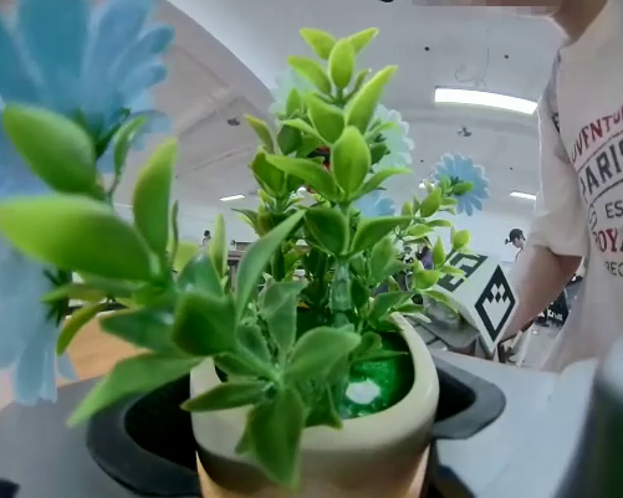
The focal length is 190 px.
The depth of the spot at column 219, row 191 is 5.22 m.
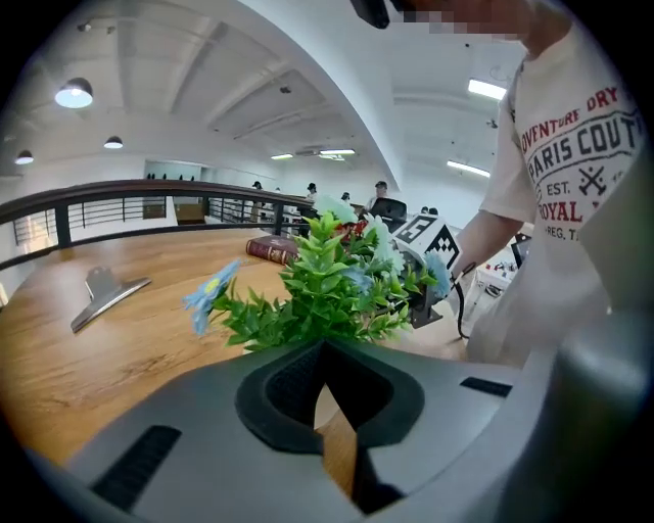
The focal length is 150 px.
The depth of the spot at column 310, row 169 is 4.73 m.
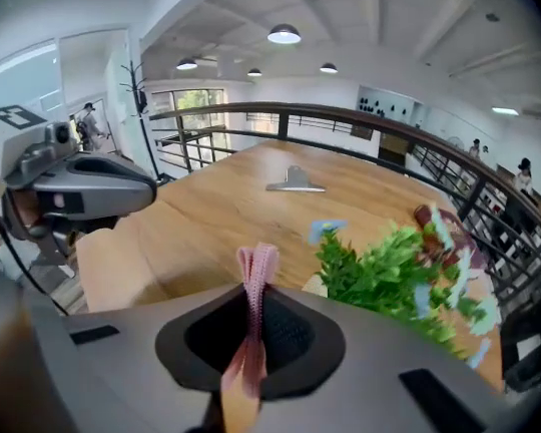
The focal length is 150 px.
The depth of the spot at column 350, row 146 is 4.72 m.
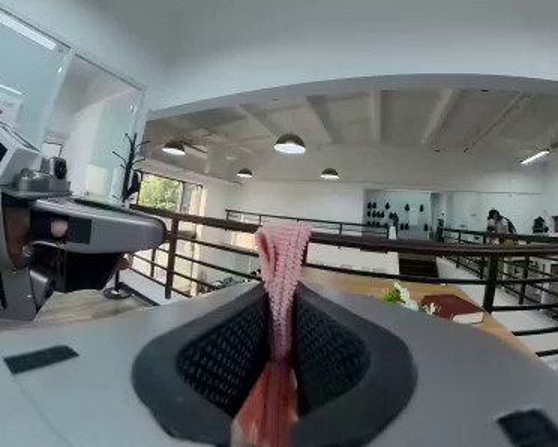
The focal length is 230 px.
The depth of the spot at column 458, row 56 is 1.03 m.
